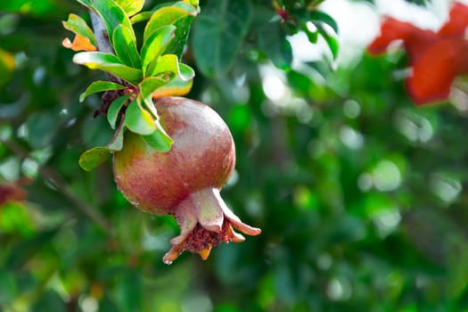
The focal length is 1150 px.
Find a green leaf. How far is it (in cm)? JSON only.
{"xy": [108, 65], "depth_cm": 54.3}
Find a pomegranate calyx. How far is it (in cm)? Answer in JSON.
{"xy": [205, 225], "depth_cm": 57.3}
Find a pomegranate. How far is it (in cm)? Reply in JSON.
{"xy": [184, 176], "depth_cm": 56.8}
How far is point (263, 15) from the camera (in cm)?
74.8
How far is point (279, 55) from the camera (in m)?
0.713
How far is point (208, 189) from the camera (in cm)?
58.2
